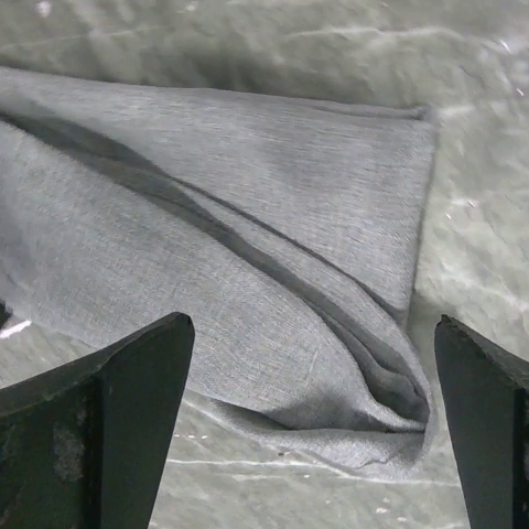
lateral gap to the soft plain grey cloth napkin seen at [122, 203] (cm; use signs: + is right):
-8.7
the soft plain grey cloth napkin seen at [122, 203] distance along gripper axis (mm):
73
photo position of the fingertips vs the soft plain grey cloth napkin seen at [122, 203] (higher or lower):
lower
